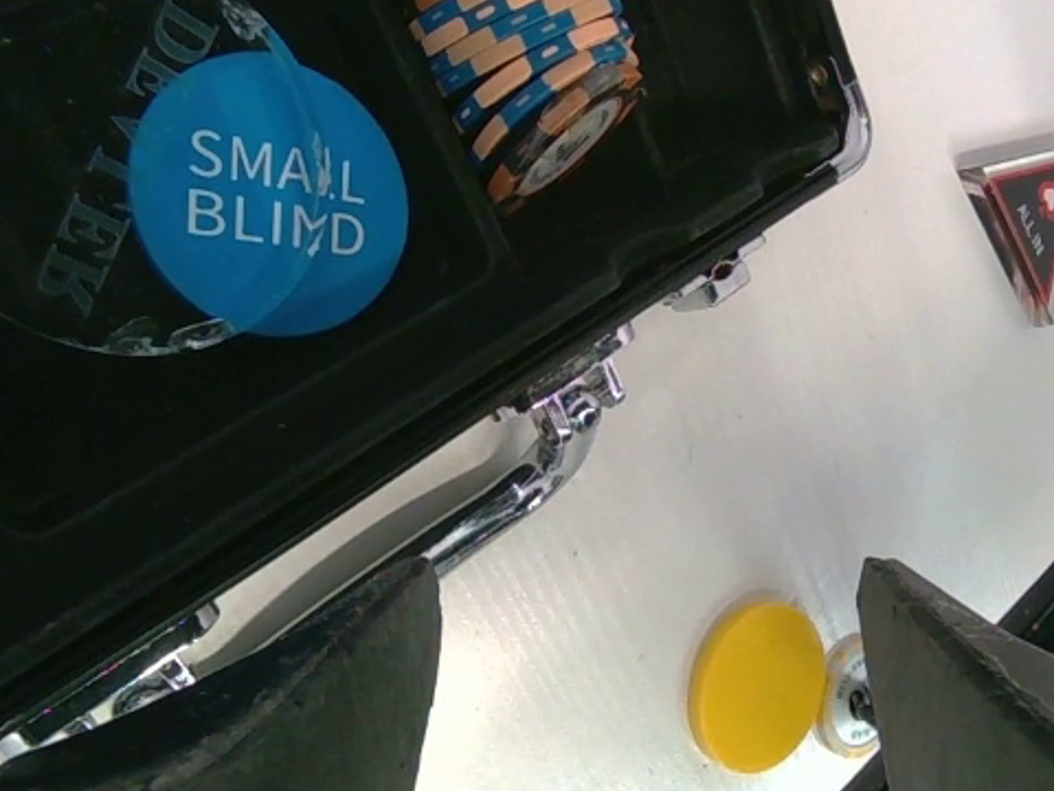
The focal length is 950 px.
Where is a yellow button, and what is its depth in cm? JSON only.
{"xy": [754, 702], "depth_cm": 27.1}
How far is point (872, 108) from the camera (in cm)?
28.4
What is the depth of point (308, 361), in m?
0.172
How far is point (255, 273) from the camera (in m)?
0.165
